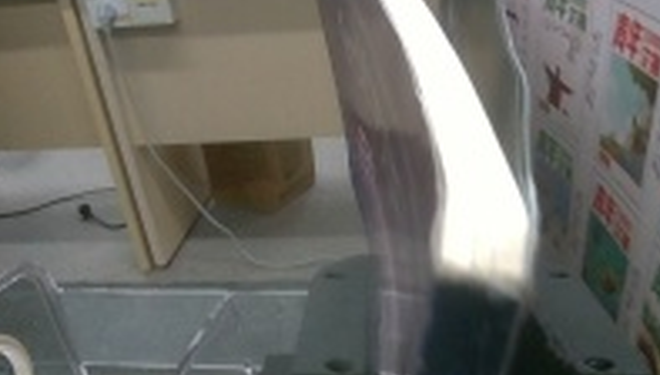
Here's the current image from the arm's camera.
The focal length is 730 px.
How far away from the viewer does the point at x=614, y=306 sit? roughly 0.15 m
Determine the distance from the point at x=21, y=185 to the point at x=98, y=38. roughly 0.96 m
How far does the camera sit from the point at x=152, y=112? roughly 1.63 m
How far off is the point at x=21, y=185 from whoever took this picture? roughly 2.33 m
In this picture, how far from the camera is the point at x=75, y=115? roughly 1.65 m
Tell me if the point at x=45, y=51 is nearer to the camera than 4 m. yes
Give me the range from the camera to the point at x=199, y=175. roughly 1.97 m
